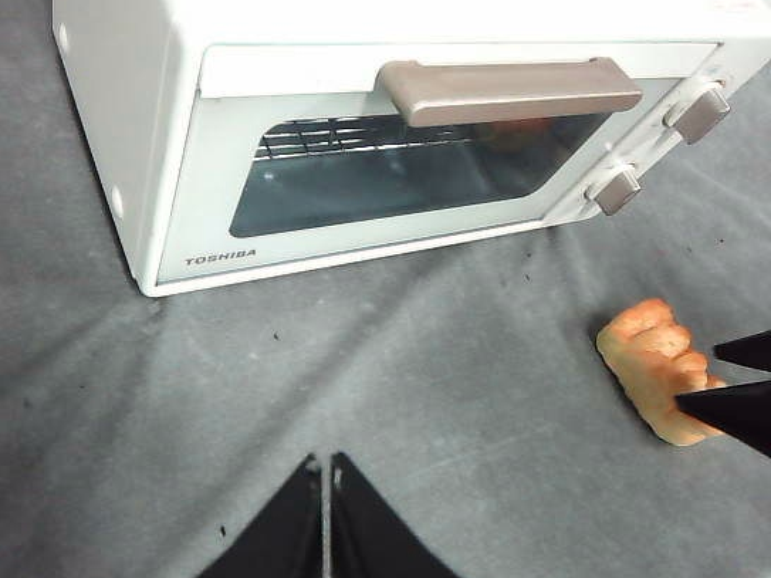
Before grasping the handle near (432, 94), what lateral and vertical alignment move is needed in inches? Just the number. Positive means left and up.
-1.6, 2.6
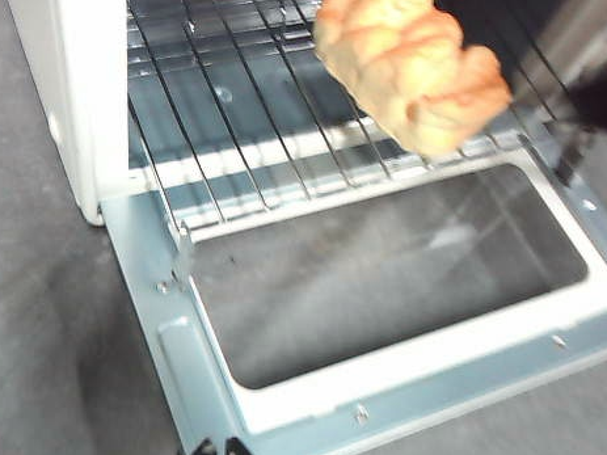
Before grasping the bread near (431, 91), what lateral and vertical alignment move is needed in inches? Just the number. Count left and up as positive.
-3.9, 2.8
